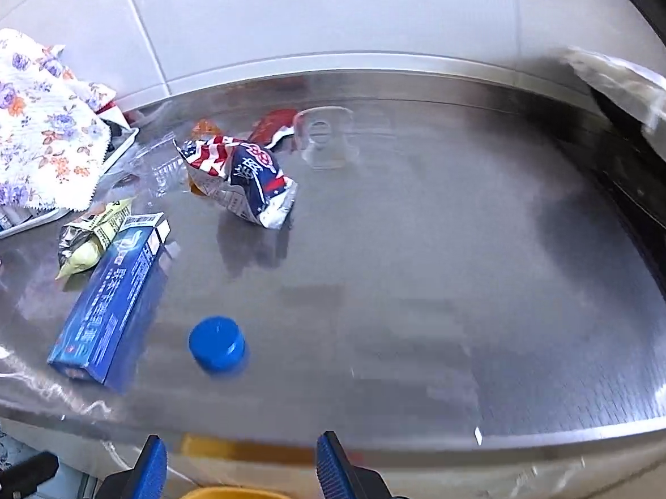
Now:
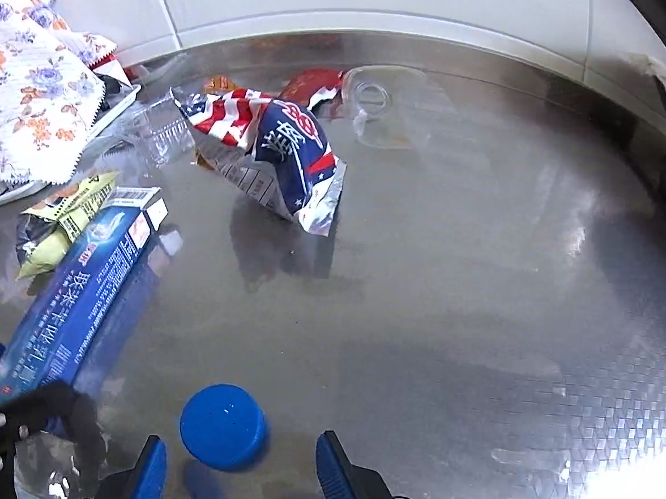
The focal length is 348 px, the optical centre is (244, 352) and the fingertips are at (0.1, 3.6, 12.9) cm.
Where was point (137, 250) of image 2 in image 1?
[153, 255]
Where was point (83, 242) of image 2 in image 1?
[114, 250]
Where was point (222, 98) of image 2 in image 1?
[207, 143]
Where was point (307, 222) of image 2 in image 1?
[266, 222]
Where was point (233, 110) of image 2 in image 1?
[214, 151]
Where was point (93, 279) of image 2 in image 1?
[128, 274]
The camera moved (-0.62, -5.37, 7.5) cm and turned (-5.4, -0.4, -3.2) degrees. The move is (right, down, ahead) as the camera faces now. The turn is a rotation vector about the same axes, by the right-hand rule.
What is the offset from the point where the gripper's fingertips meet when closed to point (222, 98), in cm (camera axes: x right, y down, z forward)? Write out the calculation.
Match in image 1: (207, 143)
Lens distortion: too large to triangulate
Depth by eye ≈ 14.5 cm
Right of the camera ≈ -1.1 cm
Down from the camera ≈ -13.2 cm
From the fingertips = (right, down, depth) − fingertips = (-1.1, -13.2, 14.5) − (0.1, 3.6, 12.9) = (-1.2, -16.8, 1.6) cm
Between the fingers? no
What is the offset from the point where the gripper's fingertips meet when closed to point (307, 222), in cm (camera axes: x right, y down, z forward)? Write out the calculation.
Match in image 1: (266, 222)
Lens distortion: too large to triangulate
Depth by eye ≈ 15.5 cm
Right of the camera ≈ 3.0 cm
Down from the camera ≈ -6.2 cm
From the fingertips = (right, down, depth) − fingertips = (3.0, -6.2, 15.5) − (0.1, 3.6, 12.9) = (2.9, -9.8, 2.6) cm
Between the fingers? no
